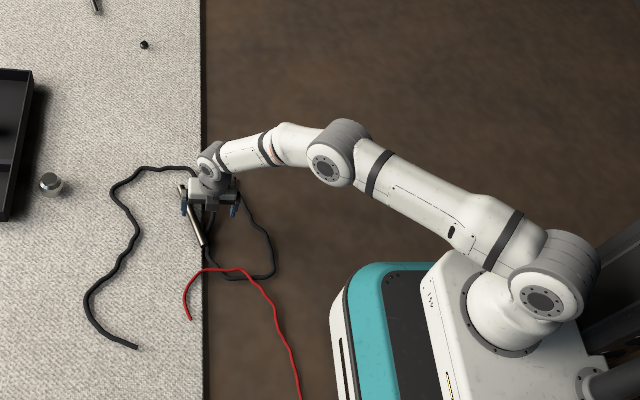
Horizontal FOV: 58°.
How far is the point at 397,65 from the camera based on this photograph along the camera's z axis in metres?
2.009

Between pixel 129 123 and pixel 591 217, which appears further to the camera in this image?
pixel 591 217

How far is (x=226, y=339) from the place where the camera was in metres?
1.355

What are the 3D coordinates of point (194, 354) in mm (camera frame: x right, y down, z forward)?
(-284, 350, 1305)

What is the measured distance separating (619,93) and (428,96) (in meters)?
0.845

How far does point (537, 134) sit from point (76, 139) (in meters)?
1.480

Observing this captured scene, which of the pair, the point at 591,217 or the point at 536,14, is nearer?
the point at 591,217

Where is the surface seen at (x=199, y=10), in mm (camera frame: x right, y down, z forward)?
(-395, -622, 1890)

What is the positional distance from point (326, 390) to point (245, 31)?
46.50 inches

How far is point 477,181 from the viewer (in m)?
1.815

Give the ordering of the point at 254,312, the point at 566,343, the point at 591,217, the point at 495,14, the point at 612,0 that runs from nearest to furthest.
the point at 566,343 → the point at 254,312 → the point at 591,217 → the point at 495,14 → the point at 612,0

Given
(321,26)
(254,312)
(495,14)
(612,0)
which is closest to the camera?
(254,312)

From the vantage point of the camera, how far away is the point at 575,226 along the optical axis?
1818 mm

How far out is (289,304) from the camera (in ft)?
4.727

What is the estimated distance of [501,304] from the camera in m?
0.933

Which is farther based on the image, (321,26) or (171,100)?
(321,26)

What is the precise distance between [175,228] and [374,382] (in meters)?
0.637

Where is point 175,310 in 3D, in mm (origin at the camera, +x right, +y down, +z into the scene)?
(-338, 259, 1347)

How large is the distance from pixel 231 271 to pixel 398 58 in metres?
1.031

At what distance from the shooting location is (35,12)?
1713 millimetres

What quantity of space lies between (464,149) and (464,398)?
1083mm

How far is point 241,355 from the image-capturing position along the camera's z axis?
1344 millimetres

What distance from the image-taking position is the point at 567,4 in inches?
97.87
